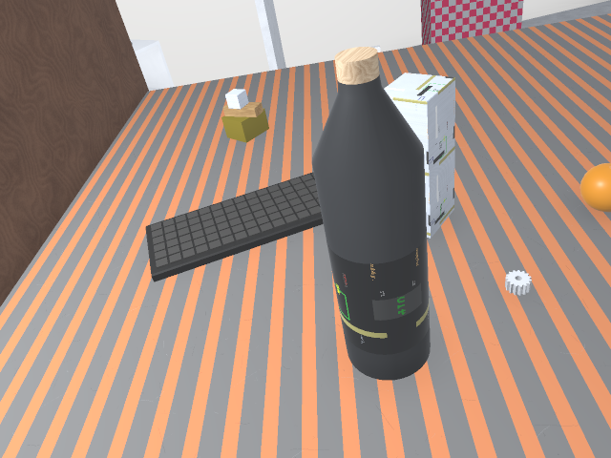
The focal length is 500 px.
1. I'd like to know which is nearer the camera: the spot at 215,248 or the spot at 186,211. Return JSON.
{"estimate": "spot at 215,248"}
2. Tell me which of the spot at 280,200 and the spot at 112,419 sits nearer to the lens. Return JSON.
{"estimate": "spot at 112,419"}
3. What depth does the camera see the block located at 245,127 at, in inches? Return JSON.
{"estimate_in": 38.1}
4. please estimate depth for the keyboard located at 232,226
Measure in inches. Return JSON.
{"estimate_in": 28.7}
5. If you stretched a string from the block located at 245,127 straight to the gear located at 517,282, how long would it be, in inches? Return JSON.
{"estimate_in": 23.9}
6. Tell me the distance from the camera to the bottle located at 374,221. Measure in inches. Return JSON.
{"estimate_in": 14.8}
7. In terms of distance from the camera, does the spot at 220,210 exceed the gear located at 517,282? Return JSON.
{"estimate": true}
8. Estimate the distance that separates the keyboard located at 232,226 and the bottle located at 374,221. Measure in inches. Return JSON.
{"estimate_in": 15.2}
